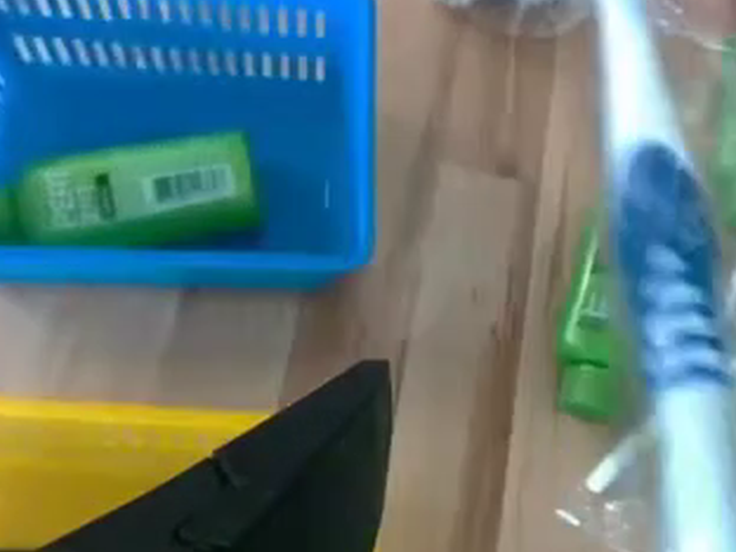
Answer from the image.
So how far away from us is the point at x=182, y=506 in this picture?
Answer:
Approximately 6.8cm.
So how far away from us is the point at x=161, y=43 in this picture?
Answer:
Approximately 31.9cm.
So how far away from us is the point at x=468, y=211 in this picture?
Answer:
Approximately 32.8cm.
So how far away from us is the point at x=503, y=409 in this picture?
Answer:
Approximately 29.8cm.
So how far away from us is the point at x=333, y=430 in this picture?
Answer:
Approximately 8.2cm.
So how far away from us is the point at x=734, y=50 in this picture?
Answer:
Approximately 34.9cm.
